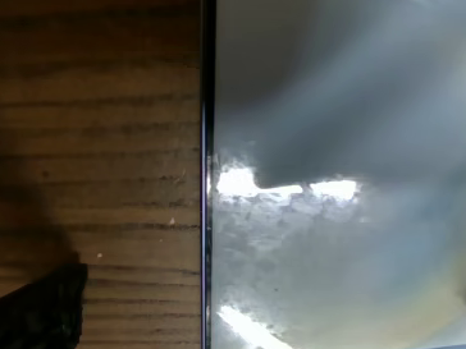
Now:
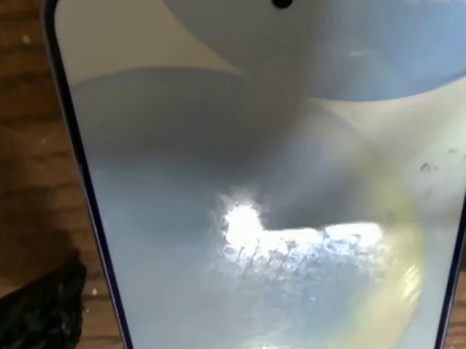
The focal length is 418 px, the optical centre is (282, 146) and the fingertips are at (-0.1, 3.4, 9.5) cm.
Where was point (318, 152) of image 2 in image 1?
[463, 101]
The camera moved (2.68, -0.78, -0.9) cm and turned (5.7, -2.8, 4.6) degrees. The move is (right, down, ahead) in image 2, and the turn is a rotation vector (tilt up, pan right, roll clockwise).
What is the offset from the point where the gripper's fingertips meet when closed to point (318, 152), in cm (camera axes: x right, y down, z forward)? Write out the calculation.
In image 1: (463, 101)
Lens distortion: small
Without the rotation = (463, 101) rotated by (-5.7, 2.8, -4.6) degrees = (484, 127)
Shift in x = 484 - 318 = 166 px
Pixels from centre = 484 - 282 = 202 px
Depth = (focal length * move right - pixels from centre * move ahead) / shift = (418 * 2.68 - 202 * (-0.9)) / 166 = (1120.24 - (-181.8)) / 166 = 1302.04 / 166 = 7.8 cm
Right of the camera = (x - centre x) * depth / focal length = (318 - 282) * 7.8 / 418 = 0.7 cm
Down from the camera = (y - centre y) * depth / focal length = (152 - 146) * 7.8 / 418 = 0.1 cm
Offset = (right, down, depth) - fingertips = (0.7, 0.1, 7.8) - (-0.1, 3.4, 9.5) = (0.8, -3.3, -1.7) cm
Would closing now pinch that exact spot? no
